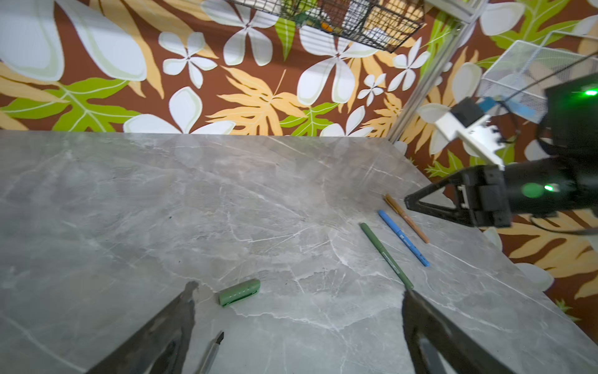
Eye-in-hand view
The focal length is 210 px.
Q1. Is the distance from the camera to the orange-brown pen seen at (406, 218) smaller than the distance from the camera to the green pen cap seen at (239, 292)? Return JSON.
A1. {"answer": false}

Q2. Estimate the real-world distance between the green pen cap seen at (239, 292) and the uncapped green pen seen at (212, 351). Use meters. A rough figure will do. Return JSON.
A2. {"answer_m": 0.06}

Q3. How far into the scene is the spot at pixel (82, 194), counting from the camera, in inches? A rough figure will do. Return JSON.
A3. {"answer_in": 13}

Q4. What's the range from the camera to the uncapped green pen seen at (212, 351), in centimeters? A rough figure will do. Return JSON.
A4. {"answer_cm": 24}

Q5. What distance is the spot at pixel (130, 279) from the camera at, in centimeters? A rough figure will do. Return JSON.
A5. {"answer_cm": 27}

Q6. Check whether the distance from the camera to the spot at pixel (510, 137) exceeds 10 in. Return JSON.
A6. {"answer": true}

